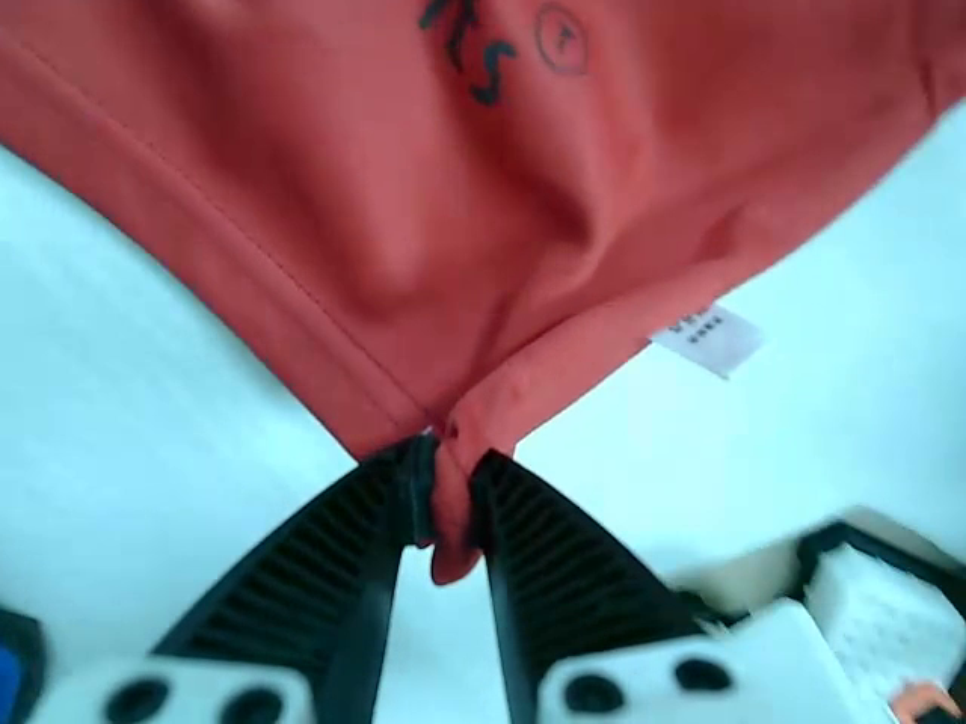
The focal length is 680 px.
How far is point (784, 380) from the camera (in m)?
0.185
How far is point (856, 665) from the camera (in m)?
0.219
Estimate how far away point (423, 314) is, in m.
0.152
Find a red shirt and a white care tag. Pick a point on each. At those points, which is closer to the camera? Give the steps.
Red shirt: at (498, 198), depth ~ 14.9 cm
White care tag: at (708, 337), depth ~ 17.6 cm
Depths: 14.9 < 17.6
Closer: red shirt
